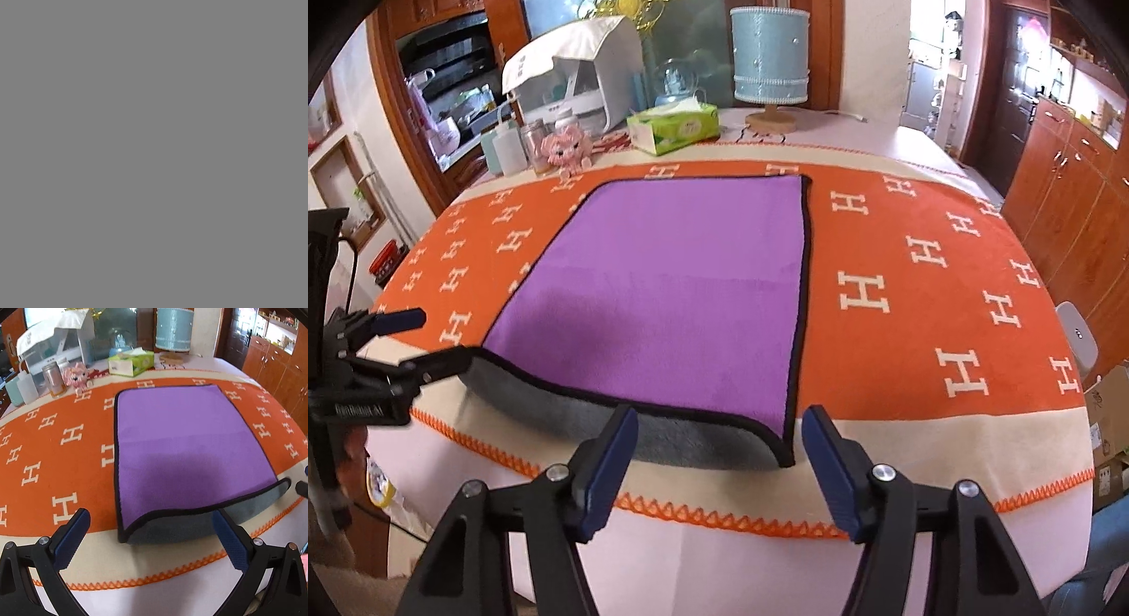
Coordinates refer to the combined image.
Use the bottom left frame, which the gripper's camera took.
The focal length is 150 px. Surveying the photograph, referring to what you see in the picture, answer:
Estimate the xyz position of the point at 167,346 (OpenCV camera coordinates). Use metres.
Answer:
(0.052, -0.417, 0.403)

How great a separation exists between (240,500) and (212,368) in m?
0.572

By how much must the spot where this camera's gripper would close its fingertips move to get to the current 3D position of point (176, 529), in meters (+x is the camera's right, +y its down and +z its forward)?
(0.029, 0.034, 0.020)

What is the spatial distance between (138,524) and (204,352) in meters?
0.867

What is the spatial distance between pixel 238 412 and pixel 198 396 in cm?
10.8

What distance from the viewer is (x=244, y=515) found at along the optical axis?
0.528 feet

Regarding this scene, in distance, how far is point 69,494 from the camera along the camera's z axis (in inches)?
7.36

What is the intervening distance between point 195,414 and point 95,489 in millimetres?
237

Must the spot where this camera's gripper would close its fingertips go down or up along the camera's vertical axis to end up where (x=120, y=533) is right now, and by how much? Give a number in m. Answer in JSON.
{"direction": "down", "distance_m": 0.047}

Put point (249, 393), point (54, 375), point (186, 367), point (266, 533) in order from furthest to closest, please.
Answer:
point (186, 367), point (249, 393), point (54, 375), point (266, 533)

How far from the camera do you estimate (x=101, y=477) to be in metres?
0.205

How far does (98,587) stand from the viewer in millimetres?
120

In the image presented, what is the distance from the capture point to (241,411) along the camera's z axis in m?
0.320

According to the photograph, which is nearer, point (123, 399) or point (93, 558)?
point (93, 558)

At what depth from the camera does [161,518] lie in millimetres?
148

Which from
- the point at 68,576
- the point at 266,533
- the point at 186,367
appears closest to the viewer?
the point at 68,576

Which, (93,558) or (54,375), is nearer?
(93,558)

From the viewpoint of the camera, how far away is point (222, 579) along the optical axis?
12.9cm

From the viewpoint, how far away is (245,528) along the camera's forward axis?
16.7 cm

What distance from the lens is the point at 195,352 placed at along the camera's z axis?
598 millimetres

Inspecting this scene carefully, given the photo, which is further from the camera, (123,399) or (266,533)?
(123,399)

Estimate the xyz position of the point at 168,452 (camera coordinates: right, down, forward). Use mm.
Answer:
(23, -15, 229)

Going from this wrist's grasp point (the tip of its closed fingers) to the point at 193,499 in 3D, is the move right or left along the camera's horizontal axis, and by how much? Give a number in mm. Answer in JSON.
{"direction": "right", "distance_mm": 58}

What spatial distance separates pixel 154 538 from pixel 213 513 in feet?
0.239

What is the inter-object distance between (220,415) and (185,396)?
0.306ft

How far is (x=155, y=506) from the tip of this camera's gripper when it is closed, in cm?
5.5

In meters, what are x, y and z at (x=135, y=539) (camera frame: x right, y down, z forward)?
(-0.019, 0.082, 0.138)
